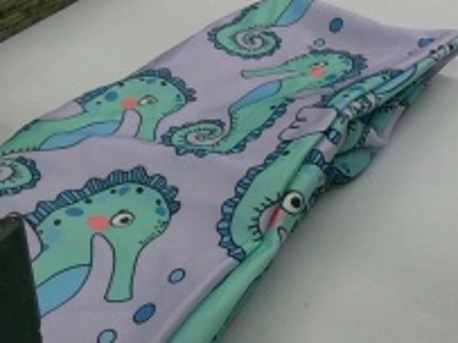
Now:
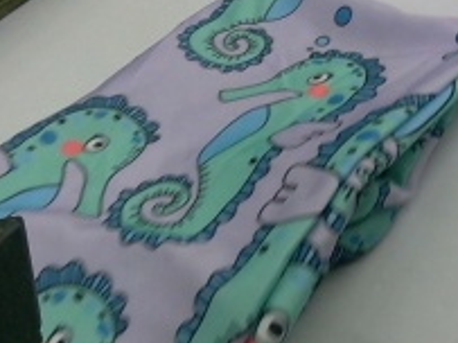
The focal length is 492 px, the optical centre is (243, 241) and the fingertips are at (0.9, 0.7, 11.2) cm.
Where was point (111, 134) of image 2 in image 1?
[159, 95]
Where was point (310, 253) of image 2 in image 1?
[317, 157]
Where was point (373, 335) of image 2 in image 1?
[358, 230]
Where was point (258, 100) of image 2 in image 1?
[272, 77]
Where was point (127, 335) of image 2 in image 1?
[180, 213]
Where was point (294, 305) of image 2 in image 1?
[307, 190]
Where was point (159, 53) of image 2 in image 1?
[193, 43]
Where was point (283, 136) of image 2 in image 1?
[293, 94]
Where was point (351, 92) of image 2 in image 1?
[341, 73]
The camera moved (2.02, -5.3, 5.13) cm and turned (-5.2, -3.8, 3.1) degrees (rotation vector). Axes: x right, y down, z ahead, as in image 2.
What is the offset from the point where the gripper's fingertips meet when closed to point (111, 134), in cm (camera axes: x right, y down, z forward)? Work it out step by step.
Match in image 1: (159, 95)
Lens distortion: small
With the camera's turn undone = (159, 95) rotated by (5.2, 3.8, -3.1) degrees = (181, 51)
Parallax in y = 51 - 134 = -83 px
Pixels from centre = 51 - 241 = -190 px
Depth = (focal length * move down - pixels from centre * move ahead) / parallax = (492 * (-5.3) - (-190) * 5.13) / (-83) = (-2607.6 - (-974.7)) / (-83) = -1632.9 / (-83) = 19.7 cm
Right of the camera = (x - centre x) * depth / focal length = (111 - 243) * 19.7 / 492 = -5.3 cm
Down from the camera = (y - centre y) * depth / focal length = (134 - 241) * 19.7 / 492 = -4.3 cm
Offset = (right, down, depth) - fingertips = (-5.3, -4.3, 19.7) - (0.9, 0.7, 11.2) = (-6.2, -5.0, 8.5) cm
Between the fingers? no
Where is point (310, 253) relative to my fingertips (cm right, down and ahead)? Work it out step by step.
Match in image 1: (317, 157)
Lens distortion: small
With the camera's turn undone = (317, 157) rotated by (5.2, 3.8, -3.1) degrees = (347, 104)
Parallax in y = 104 - 253 = -149 px
Pixels from centre = 104 - 241 = -137 px
Depth = (focal length * move down - pixels from centre * move ahead) / parallax = (492 * (-5.3) - (-137) * 5.13) / (-149) = (-2607.6 - (-702.81)) / (-149) = -1904.79 / (-149) = 12.8 cm
Right of the camera = (x - centre x) * depth / focal length = (310 - 243) * 12.8 / 492 = 1.7 cm
Down from the camera = (y - centre y) * depth / focal length = (253 - 241) * 12.8 / 492 = 0.3 cm
Offset = (right, down, depth) - fingertips = (1.7, 0.3, 12.8) - (0.9, 0.7, 11.2) = (0.8, -0.4, 1.6) cm
Between the fingers? no
